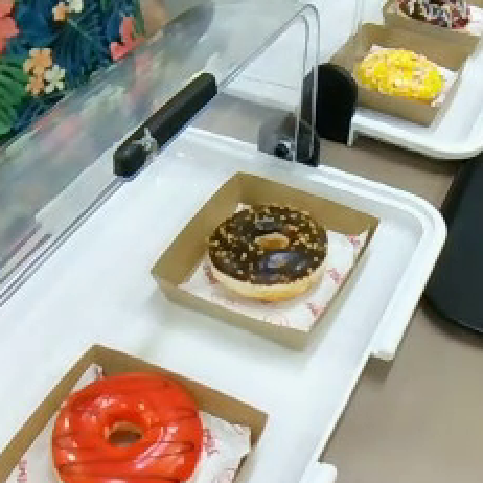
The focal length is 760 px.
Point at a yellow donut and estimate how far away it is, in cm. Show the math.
Position in the image: (396, 70)
Edges: (358, 64), (444, 81)
Apparent size = √((444 - 358)² + (81 - 64)²) = 88 px
Actual size ≈ 9.4 cm
Depth = focal length × actual size / apparent size = 760 × 9.4 / 88 = 81.2 cm
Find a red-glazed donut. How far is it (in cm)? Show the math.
Position in the image: (126, 444)
Edges: (53, 443), (201, 443)
Apparent size = 201 - 53 = 148 px
Actual size ≈ 9.1 cm
Depth = focal length × actual size / apparent size = 760 × 9.1 / 148 = 46.7 cm
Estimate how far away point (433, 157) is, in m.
0.734
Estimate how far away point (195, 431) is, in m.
0.459
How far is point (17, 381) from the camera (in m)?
0.506
